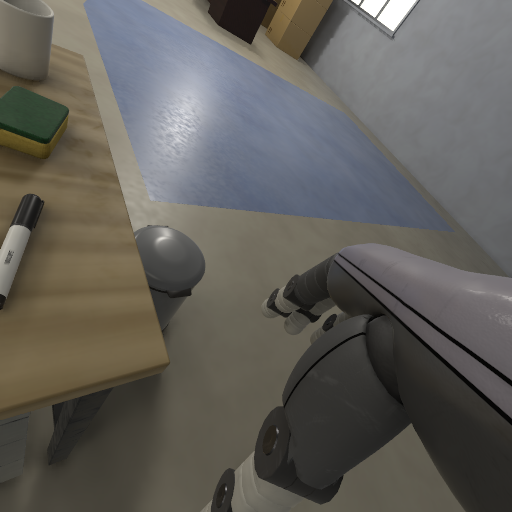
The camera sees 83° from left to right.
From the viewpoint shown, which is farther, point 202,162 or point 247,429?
point 202,162

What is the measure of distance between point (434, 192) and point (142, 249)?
21.824 ft

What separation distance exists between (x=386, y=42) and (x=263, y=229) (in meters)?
7.324

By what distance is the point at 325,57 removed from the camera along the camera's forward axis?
25.881 ft

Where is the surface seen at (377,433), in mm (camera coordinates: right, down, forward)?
(29, 43, 69)

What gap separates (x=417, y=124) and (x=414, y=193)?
2.055 m

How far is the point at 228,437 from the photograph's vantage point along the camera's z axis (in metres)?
1.004

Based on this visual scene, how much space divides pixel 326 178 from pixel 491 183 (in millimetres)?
4116

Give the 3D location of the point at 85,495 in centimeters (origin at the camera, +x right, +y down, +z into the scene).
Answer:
(-43.8, 61.5, 73.7)

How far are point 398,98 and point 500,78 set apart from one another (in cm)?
180.4

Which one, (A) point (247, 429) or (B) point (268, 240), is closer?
(A) point (247, 429)

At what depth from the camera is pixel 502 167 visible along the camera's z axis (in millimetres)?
5134

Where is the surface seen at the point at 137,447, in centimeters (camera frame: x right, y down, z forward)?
(-35.2, 56.9, 85.3)

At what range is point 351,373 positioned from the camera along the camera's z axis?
7.0 cm

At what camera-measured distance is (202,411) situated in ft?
3.317

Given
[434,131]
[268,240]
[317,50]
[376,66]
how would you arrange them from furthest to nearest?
[317,50], [376,66], [434,131], [268,240]

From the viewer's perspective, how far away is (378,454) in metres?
1.294

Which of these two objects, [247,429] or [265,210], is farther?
[265,210]

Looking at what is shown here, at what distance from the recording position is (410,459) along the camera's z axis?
1373mm

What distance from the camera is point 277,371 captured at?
1.280m

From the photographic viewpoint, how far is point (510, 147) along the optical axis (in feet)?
16.559

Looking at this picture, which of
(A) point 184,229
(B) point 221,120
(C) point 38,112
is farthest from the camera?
(B) point 221,120

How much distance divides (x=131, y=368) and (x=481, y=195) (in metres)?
6.804
